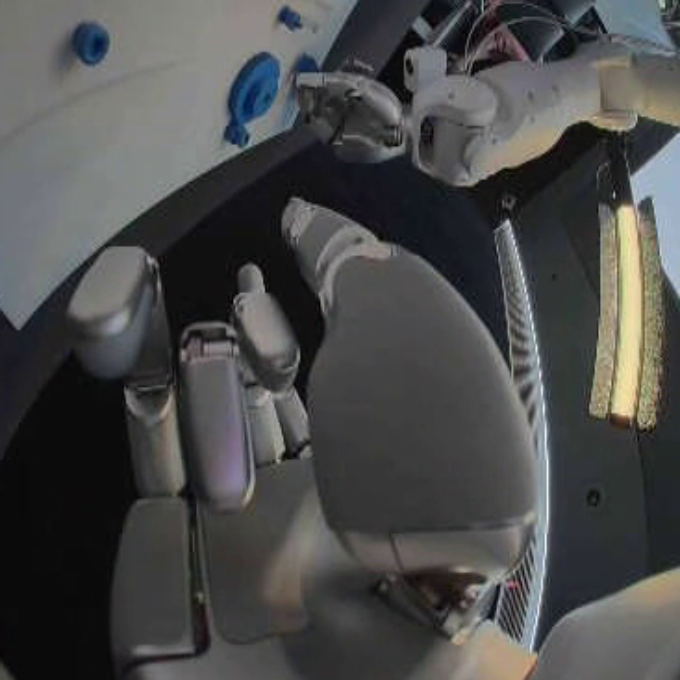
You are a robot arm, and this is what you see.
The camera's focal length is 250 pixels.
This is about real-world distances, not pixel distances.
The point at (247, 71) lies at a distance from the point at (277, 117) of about 135 mm.
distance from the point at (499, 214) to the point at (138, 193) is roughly 3005 mm
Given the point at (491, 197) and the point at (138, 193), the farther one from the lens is the point at (491, 197).
